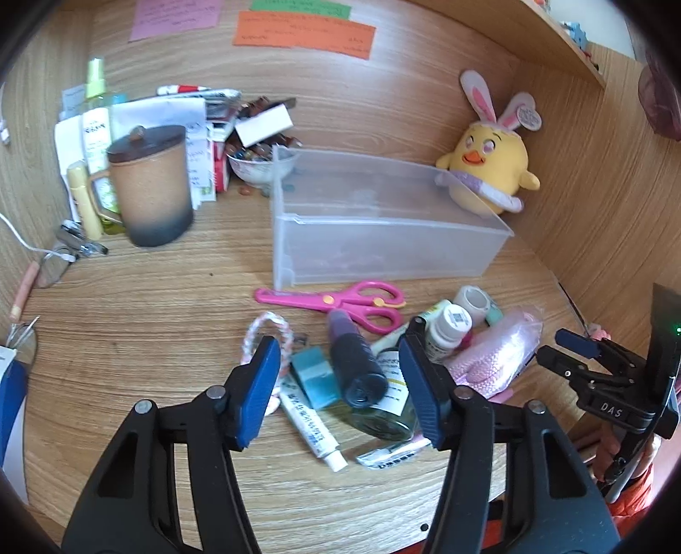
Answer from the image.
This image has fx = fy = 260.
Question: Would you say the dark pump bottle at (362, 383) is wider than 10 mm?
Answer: yes

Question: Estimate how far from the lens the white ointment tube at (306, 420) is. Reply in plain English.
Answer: About 139 mm.

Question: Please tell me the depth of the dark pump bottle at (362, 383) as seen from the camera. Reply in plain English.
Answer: 126 mm.

